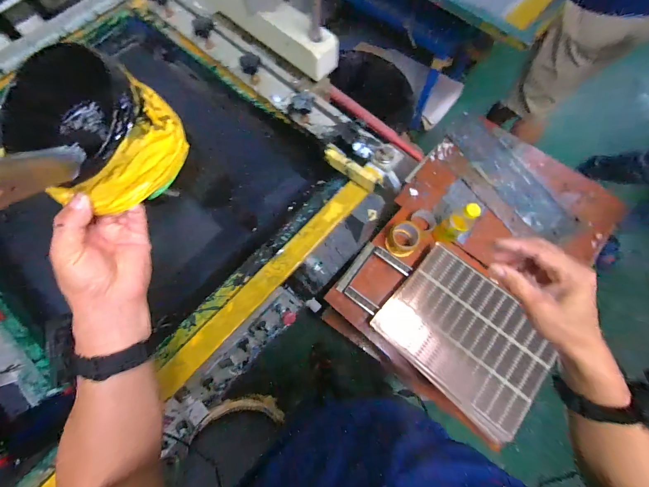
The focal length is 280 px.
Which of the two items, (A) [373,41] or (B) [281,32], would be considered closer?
(B) [281,32]

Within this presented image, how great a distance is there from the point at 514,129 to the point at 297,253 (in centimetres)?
146.9

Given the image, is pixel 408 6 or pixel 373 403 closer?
pixel 373 403

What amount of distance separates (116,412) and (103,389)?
30mm

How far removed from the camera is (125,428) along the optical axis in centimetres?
29.9

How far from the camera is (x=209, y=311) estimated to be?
1.654ft

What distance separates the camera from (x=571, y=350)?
0.290 meters

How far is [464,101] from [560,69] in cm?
61.7

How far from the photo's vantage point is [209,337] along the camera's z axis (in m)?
0.462

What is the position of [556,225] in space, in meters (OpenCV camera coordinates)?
(0.826, -0.066, 1.007)

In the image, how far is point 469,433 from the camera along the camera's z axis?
840 millimetres

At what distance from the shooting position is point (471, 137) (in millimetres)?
1080

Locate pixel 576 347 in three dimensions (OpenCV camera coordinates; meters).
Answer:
(0.255, 0.105, 0.286)

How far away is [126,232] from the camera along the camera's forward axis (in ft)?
1.018

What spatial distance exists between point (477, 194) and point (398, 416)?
0.833 metres

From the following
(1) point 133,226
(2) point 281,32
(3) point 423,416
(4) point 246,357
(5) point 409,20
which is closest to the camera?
(1) point 133,226

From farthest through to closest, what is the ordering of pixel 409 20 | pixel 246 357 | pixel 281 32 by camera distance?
pixel 409 20 → pixel 246 357 → pixel 281 32

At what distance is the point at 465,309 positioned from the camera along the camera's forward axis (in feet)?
2.797

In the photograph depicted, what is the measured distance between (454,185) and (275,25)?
0.772 meters

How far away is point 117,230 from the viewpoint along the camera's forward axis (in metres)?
0.313

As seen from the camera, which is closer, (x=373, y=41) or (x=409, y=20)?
(x=409, y=20)

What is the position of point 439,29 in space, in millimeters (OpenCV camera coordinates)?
(521, -970, 1279)

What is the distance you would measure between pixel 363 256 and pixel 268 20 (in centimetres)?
66.3
